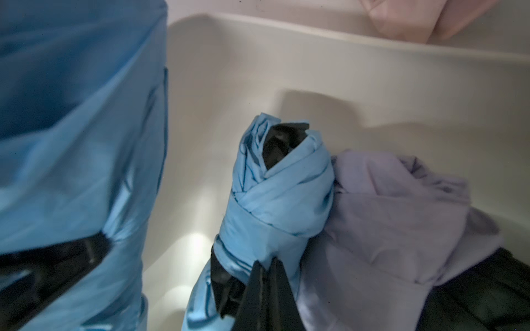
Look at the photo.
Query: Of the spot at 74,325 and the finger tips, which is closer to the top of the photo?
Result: the finger tips
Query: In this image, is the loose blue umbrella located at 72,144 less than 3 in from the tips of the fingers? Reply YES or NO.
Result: NO
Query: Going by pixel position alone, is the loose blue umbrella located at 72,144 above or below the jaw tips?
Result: above
